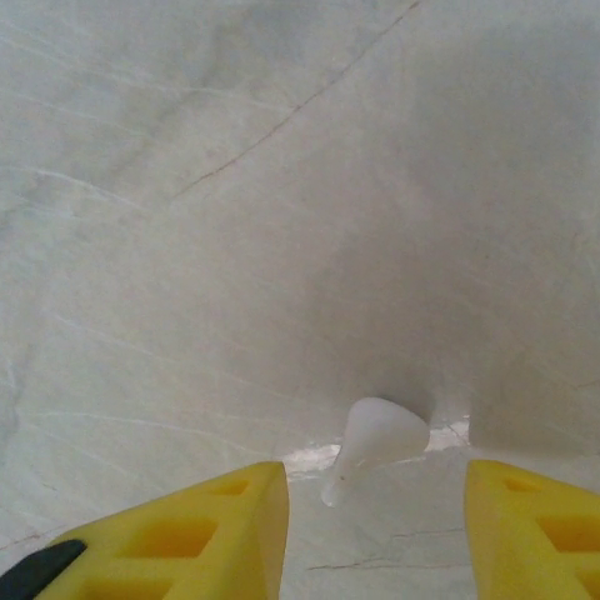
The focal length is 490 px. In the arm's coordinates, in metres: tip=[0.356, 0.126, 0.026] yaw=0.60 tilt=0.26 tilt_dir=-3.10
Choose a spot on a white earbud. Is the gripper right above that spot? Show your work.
White earbud: at (379, 438)
Going straight down, the gripper lands at: (386, 449)
Gap right in the picture ~ -0.002 m
Gap up in the picture ~ 0.003 m
Picture right, in the arm's axes = (cos(yaw), sin(yaw)) = (cos(0.60), sin(0.60)) = (0.825, 0.565)
Picture up, in the arm's axes = (-sin(yaw), cos(yaw)) = (-0.565, 0.825)
Move = gap right * picture right + gap up * picture up = -0.002 * (0.825, 0.565) + 0.003 * (-0.565, 0.825) = (-0.003, 0.001) m
Goal = tip + move = (0.356, 0.126) + (-0.003, 0.001) = (0.353, 0.127) m
Distance to move = sqrt((-0.003)**2 + 0.001**2) = 0.003 m
Lined up (within 0.02 m)? 0.003 < 0.02, so yes
